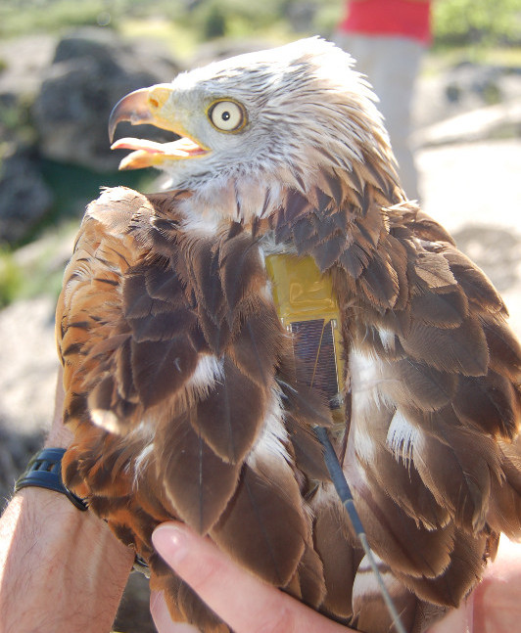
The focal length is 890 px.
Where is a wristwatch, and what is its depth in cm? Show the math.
Position in the image: (48, 474)
Endpoints: (30, 461), (87, 507)
Span in the image = sqrt((87 - 30)^2 + (507 - 461)^2) = 73 px
Physical span ≈ 3.2 cm
Depth = focal length * physical span / span in the image = 890 * 3.2 / 73 = 39.0 cm
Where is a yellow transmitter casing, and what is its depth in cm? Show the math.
Position in the image: (309, 322)
Endpoints: (288, 255), (337, 408)
Span in the image = sqrt((337 - 288)^2 + (408 - 255)^2) = 161 px
Physical span ≈ 5.9 cm
Depth = focal length * physical span / span in the image = 890 * 5.9 / 161 = 32.6 cm
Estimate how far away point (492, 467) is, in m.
0.31
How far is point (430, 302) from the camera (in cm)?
33.1
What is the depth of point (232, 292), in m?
0.32
